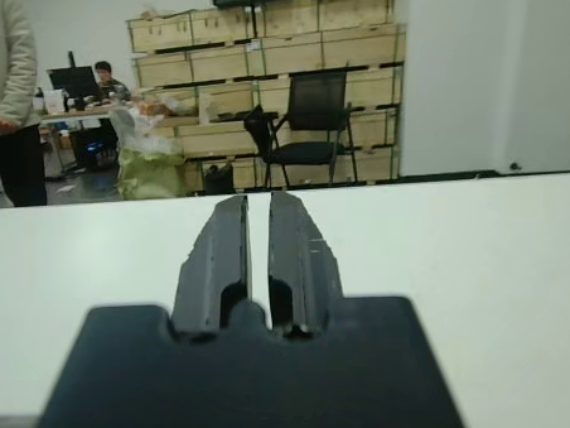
Query: how far away is the spot at <102, 292> from the camera in this shot
(in m) Return JSON.
Result: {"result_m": 0.35}
Query: Looking at this photo, what's the depth of the spot at <405, 102>, in m? Return JSON.
Result: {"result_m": 2.74}
Query: Depth to the spot at <434, 307>, please. (in m) Return JSON.
Result: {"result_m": 0.30}
Query: For the spot at <436, 254> and the spot at <392, 43>, whose distance to the camera is larger? Return JSON.
Result: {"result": "spot at <392, 43>"}
Query: Where along the depth axis is the spot at <175, 52>, counting from the camera, in m? Return JSON.
Result: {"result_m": 3.11}
Query: Next, the distance between the spot at <434, 307> and the spot at <121, 133>. (in m) Return JSON.
Result: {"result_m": 2.92}
Query: Need depth of the spot at <121, 133> from the camera. (in m) Return JSON.
Result: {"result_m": 2.79}
Query: What is the true 3D distance from the spot at <392, 43> to the spot at <102, 292>, in m? Return JSON.
Result: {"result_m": 2.91}
